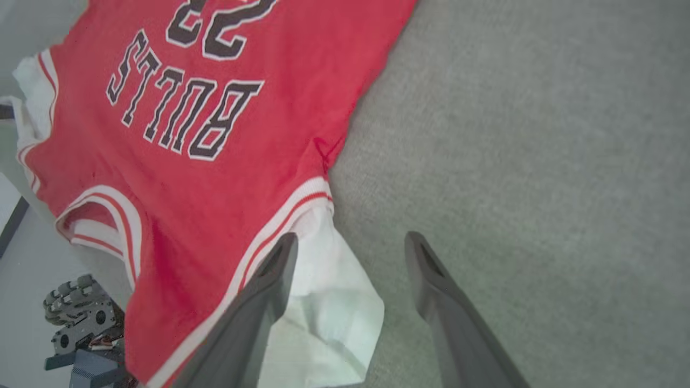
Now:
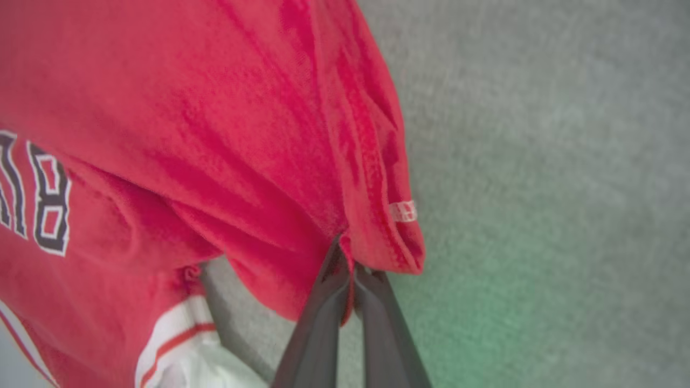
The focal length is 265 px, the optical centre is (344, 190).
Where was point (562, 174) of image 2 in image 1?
[565, 121]
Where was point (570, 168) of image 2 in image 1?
[570, 118]
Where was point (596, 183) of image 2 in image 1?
[586, 127]
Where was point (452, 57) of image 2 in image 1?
[500, 61]
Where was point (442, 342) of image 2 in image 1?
[495, 224]
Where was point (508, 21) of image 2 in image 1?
[530, 48]
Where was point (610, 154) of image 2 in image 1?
[592, 113]
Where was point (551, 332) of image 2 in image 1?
[570, 220]
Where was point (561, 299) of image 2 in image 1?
[574, 196]
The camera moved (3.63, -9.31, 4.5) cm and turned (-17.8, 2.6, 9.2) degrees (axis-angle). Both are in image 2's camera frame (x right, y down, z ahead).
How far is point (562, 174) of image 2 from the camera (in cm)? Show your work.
Same point in image 1: (565, 121)
Lens distortion: small
Without the rotation = (565, 121) rotated by (17.8, -2.6, -9.2) degrees = (557, -14)
Disparity in y = -14 - 174 = -188 px
Pixels from centre = -14 - 190 = -204 px
Depth = (focal length · move down - pixels from centre · move ahead) / disparity = (265 · (-9.31) - (-204) · 4.5) / (-188) = (-2467.15 - (-918)) / (-188) = -1549.15 / (-188) = 8.2 cm
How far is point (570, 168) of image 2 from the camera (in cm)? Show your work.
Same point in image 1: (570, 118)
Lens distortion: small
Without the rotation = (570, 118) rotated by (17.8, -2.6, -9.2) degrees = (563, -19)
Disparity in y = -19 - 168 = -187 px
Pixels from centre = -19 - 190 = -209 px
Depth = (focal length · move down - pixels from centre · move ahead) / disparity = (265 · (-9.31) - (-209) · 4.5) / (-187) = (-2467.15 - (-940.5)) / (-187) = -1526.65 / (-187) = 8.2 cm
